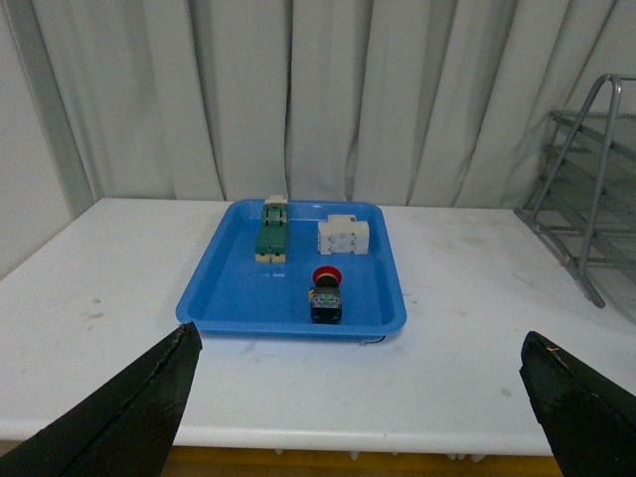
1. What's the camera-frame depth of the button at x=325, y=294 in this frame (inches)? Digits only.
18.5
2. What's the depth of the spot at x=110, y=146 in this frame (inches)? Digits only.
27.8
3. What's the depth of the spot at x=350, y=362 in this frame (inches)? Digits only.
17.0
